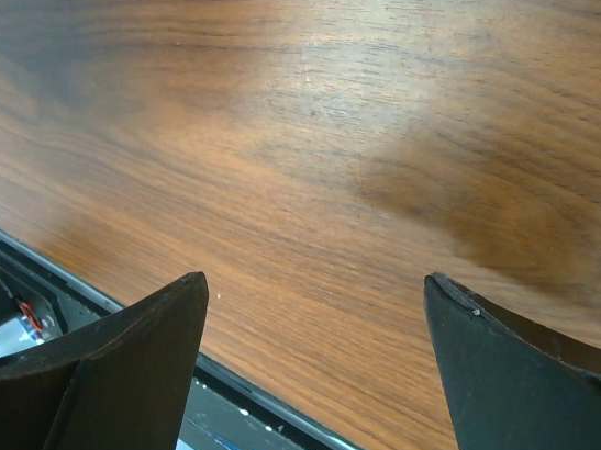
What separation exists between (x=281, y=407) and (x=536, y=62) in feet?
0.859

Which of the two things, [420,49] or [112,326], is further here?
[420,49]

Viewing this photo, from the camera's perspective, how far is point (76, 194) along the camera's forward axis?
0.323m

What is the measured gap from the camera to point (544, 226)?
0.136 m

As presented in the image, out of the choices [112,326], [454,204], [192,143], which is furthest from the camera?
[192,143]

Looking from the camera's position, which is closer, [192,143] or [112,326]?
[112,326]

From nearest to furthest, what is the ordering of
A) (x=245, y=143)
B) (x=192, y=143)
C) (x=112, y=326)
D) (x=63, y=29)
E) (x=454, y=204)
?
1. (x=112, y=326)
2. (x=454, y=204)
3. (x=245, y=143)
4. (x=192, y=143)
5. (x=63, y=29)

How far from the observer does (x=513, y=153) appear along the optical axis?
0.432 feet

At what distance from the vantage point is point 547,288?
0.475 ft

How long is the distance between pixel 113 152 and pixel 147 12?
0.097 meters

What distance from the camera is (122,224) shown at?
11.90 inches

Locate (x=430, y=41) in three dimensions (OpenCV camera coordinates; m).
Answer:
(0.040, -0.057, 0.131)

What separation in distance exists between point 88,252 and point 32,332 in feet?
0.925

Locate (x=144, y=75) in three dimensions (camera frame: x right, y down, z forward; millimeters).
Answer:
(-78, -75, 217)

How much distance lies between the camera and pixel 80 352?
3.12 inches

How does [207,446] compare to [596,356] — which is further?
[207,446]

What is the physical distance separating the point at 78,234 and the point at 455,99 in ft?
1.048

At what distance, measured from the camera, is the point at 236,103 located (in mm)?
190

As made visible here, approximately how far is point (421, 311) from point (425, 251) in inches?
1.20

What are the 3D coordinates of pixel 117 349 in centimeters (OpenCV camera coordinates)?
(-3.5, 2.4, 8.4)

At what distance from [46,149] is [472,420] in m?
0.329

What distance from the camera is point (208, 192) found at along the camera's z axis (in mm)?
230

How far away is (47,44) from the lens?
0.837ft
